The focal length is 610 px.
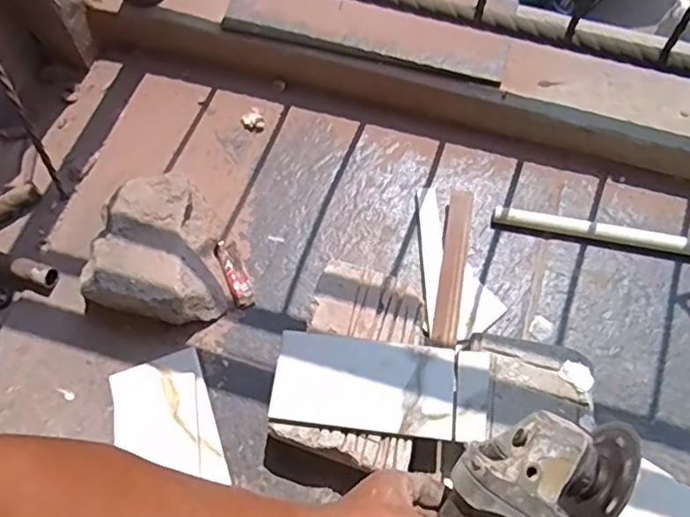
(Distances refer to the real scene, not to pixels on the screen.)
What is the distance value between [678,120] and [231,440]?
667 millimetres

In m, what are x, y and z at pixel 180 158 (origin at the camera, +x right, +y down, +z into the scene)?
(-0.221, -0.134, 0.822)

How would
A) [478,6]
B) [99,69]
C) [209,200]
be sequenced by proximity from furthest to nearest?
[99,69], [209,200], [478,6]

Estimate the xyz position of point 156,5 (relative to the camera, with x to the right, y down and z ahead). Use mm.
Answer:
(-256, -343, 828)

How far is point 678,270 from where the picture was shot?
745mm

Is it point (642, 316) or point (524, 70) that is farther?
point (524, 70)

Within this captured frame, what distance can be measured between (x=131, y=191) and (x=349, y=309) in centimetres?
29.2

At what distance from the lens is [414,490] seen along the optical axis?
462 millimetres

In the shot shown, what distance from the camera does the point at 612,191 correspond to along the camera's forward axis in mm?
785

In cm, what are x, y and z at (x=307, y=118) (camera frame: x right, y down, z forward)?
(-5.2, -19.4, 84.2)

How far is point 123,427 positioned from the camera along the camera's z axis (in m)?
0.676

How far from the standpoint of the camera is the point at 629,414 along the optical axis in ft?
2.244

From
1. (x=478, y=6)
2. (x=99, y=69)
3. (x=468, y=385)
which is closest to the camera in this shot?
(x=468, y=385)

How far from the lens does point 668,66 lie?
0.683m

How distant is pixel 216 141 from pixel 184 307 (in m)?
0.259

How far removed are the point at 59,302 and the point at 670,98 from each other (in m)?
0.801

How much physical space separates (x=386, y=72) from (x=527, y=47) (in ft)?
0.629

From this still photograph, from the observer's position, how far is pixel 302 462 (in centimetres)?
65.6

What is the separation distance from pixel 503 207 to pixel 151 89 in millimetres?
515

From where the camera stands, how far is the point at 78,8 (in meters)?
0.816

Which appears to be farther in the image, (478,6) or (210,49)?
(210,49)

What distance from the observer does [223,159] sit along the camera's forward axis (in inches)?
32.35

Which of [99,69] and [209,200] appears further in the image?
[99,69]
